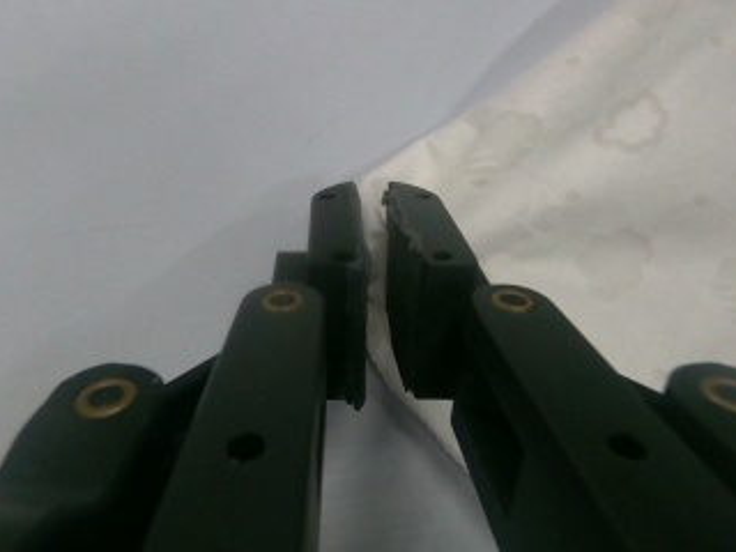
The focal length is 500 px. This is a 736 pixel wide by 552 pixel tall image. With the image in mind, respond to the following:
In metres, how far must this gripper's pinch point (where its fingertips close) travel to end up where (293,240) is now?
0.015

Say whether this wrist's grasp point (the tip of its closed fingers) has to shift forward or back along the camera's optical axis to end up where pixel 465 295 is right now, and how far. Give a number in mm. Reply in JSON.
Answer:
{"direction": "back", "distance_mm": 27}

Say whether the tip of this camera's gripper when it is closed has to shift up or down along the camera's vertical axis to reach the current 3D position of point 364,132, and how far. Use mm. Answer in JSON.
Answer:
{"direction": "up", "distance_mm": 30}

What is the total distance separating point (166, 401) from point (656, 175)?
11.7cm

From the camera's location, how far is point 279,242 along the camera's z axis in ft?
0.359

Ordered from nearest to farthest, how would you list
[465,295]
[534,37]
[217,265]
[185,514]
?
[185,514], [465,295], [217,265], [534,37]

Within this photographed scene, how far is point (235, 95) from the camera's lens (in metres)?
0.119

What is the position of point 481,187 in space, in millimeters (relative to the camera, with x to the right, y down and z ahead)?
(24, -19, 106)

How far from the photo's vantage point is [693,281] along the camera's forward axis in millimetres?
115

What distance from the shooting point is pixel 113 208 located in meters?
0.104

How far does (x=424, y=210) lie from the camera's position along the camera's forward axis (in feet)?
0.308

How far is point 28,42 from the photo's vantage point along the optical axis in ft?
0.369

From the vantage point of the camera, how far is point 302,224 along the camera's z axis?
0.367 feet

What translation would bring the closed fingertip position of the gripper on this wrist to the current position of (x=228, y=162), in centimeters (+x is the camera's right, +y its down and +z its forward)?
(-3.0, -2.2, 0.5)

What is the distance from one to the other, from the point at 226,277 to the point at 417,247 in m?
0.045

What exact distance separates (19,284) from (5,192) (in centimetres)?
2.1

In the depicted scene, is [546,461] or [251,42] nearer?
[546,461]

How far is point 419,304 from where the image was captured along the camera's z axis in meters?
0.080

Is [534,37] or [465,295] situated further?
[534,37]

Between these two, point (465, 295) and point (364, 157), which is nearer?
point (465, 295)

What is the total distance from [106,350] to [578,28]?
0.144 meters

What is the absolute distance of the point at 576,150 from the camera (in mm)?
116

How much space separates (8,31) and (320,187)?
83 millimetres

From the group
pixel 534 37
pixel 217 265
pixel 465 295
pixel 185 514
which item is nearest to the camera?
pixel 185 514

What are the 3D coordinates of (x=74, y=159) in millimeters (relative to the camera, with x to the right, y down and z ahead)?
(-65, -26, 106)

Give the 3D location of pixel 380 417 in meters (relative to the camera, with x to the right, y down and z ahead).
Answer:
(0.002, 0.029, 0.102)

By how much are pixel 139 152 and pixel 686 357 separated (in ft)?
0.414
